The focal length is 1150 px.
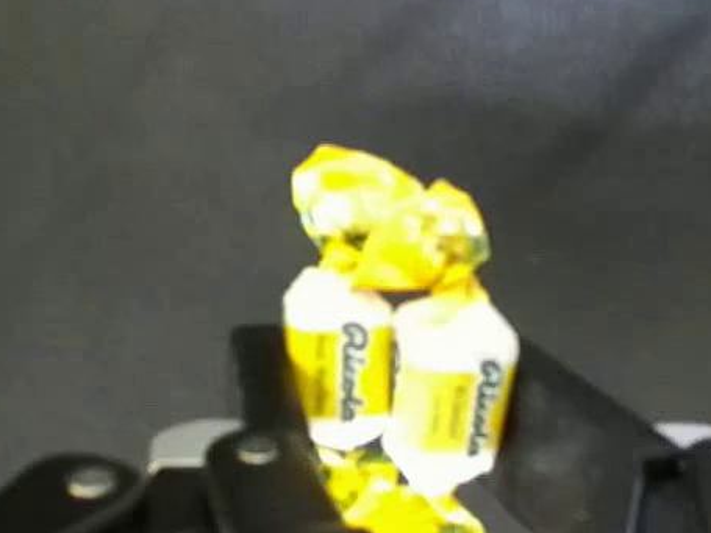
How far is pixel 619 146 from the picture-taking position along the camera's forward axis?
0.829ft

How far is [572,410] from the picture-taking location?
0.144 meters

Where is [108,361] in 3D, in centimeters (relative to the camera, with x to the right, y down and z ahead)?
(-6.4, 2.5, 28.9)

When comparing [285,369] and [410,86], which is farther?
[410,86]

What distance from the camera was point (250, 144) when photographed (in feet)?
0.877

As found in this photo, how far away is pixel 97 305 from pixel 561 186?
11.6 centimetres

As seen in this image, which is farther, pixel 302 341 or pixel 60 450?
pixel 60 450

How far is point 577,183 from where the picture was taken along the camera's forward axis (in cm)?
25.6

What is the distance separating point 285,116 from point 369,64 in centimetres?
2.2

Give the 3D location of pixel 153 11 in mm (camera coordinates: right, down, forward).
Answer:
(-47, -59, 264)

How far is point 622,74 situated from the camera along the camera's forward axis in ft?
0.816

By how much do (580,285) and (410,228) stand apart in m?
0.107

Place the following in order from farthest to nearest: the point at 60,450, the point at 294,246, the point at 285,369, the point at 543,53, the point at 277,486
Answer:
the point at 60,450
the point at 294,246
the point at 543,53
the point at 285,369
the point at 277,486

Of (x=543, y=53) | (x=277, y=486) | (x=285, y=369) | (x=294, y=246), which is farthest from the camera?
(x=294, y=246)

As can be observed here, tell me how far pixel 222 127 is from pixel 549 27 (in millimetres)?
75

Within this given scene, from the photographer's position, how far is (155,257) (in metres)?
0.279

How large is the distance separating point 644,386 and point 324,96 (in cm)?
9.6

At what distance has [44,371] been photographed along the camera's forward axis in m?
0.293

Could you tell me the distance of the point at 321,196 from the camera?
16.8cm

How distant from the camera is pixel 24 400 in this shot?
0.297 meters

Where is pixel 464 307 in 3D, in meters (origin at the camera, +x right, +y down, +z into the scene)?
(0.014, 0.006, 0.159)

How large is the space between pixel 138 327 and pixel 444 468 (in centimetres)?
14.3

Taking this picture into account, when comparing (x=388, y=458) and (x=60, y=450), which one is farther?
(x=60, y=450)
